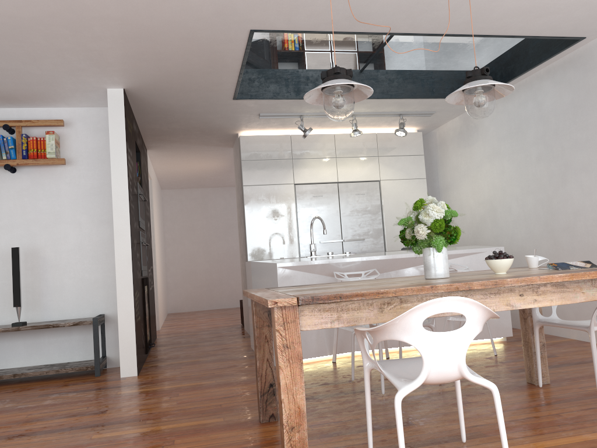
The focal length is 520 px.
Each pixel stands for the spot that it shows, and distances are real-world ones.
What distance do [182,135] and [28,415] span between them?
3.79 m

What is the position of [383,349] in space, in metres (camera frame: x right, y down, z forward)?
(0.76, 1.12, 4.62)

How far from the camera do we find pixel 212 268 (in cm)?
1063

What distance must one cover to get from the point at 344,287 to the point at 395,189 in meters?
4.31

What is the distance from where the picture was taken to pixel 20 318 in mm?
4753

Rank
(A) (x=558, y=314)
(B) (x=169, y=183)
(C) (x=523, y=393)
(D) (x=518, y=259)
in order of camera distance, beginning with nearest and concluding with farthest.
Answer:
1. (C) (x=523, y=393)
2. (A) (x=558, y=314)
3. (D) (x=518, y=259)
4. (B) (x=169, y=183)

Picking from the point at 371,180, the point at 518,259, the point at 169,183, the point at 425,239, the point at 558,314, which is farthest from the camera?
the point at 169,183

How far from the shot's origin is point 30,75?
163 inches

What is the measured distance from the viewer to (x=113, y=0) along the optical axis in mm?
3092

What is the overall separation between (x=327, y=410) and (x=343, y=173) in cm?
394

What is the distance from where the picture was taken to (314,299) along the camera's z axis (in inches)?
84.4

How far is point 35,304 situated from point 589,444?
4.50 meters

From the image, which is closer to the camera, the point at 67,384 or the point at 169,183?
the point at 67,384

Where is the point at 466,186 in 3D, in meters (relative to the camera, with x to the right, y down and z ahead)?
(2.04, -0.46, 6.29)

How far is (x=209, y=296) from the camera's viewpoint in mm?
10570

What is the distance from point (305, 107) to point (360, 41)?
108 centimetres

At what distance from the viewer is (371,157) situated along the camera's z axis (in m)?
6.62

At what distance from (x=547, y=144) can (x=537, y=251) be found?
1042mm

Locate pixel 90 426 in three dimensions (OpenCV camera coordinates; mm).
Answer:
(-1219, 1188, 3032)

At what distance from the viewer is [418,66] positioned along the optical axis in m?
5.41

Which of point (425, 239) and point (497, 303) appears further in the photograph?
point (425, 239)

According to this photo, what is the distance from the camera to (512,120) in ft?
17.5

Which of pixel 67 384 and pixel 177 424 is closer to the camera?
pixel 177 424
